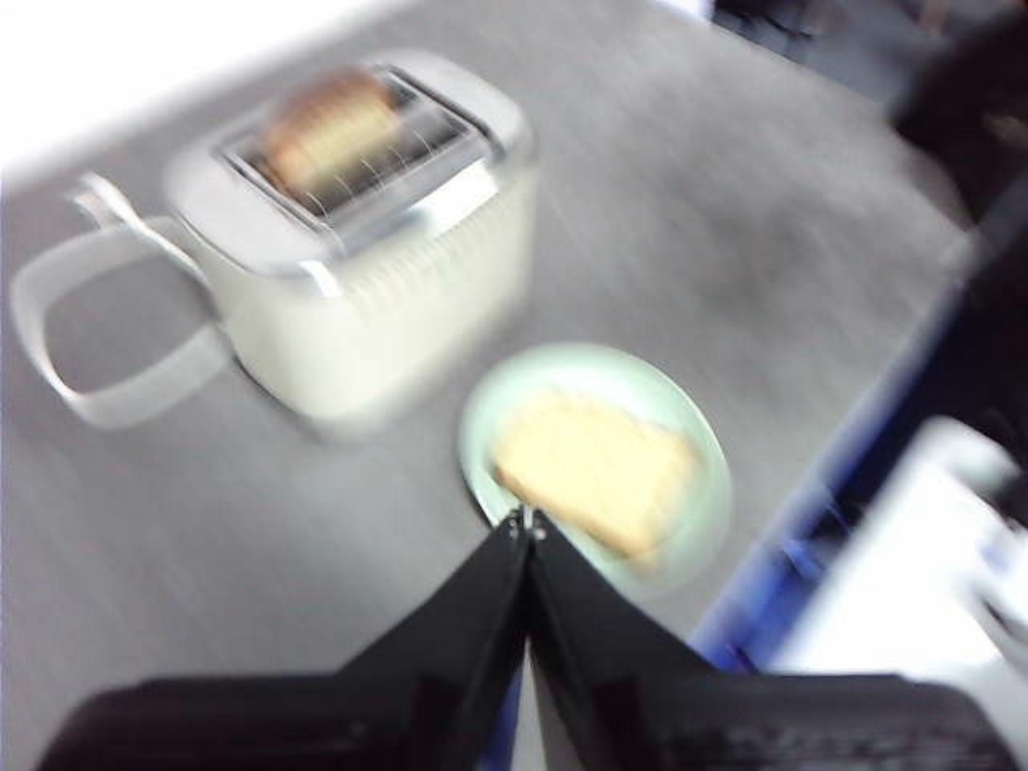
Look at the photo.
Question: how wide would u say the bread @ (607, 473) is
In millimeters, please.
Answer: 145

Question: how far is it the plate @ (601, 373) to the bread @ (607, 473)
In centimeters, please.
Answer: 10.1

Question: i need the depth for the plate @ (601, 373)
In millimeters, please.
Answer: 630

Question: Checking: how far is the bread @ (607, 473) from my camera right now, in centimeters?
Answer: 56.7

